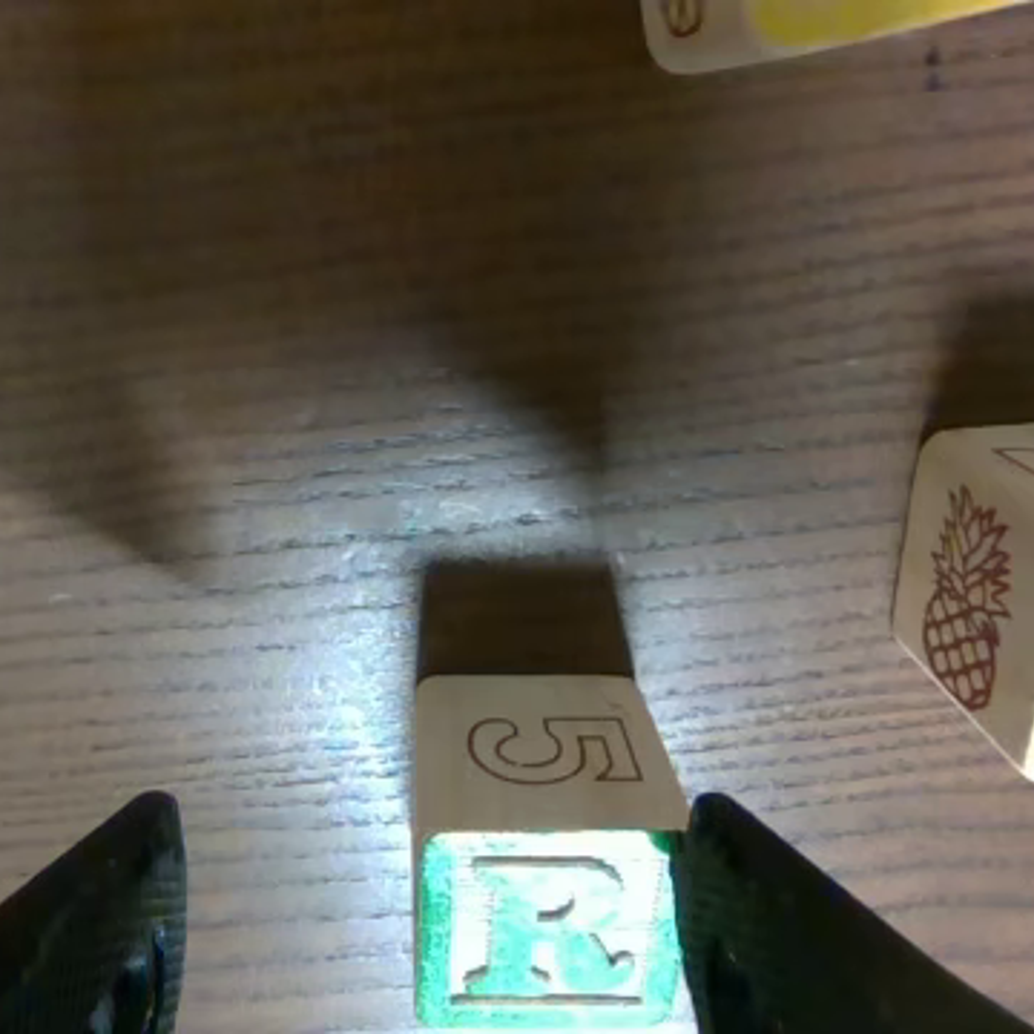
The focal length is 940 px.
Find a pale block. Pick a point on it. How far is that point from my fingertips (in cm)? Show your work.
Where the fingertips would meet: pixel (414, 849), depth: about 9.5 cm
Pale block: pixel (547, 808), depth: about 10.1 cm
Ahead = object depth - fingertip depth = 10.1 - 9.5 = 0.6 cm
Right of the fingertips: about 1.4 cm
Down from the fingertips: about -0.2 cm
Total distance = sqrt(ahead^2 + right^2 + down^2) = sqrt(0.6^2 + 1.4^2 + (-0.2)^2) = 1.5 cm
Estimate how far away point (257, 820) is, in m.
0.134
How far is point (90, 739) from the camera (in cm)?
12.8
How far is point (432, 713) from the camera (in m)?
0.118
